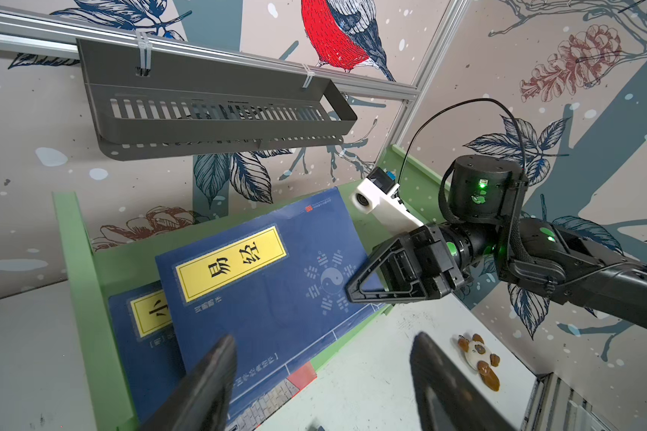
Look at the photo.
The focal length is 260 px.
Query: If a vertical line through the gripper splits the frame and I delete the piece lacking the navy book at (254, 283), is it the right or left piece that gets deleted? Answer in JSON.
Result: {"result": "right"}
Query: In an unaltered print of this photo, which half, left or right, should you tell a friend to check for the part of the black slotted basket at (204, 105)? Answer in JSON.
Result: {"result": "left"}
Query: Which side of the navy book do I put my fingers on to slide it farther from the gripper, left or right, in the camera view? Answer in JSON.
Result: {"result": "right"}
